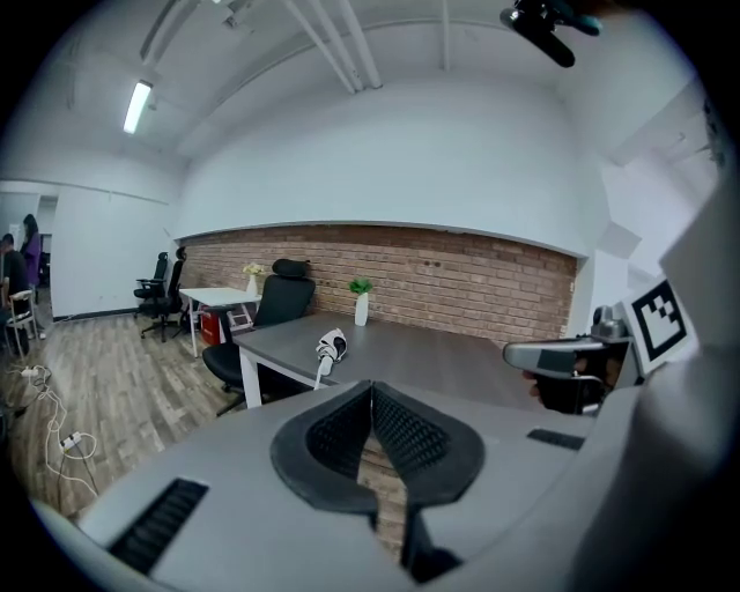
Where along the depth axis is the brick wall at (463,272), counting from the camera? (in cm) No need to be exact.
About 108 cm.
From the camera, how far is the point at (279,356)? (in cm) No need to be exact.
The depth is 55 cm.
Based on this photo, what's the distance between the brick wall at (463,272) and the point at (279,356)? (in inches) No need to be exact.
Estimated: 45 in.
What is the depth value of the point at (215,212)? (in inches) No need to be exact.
That's 64 in.
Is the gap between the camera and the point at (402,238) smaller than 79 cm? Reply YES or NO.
NO
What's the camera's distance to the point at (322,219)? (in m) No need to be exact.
Somewhere near 1.20 m.
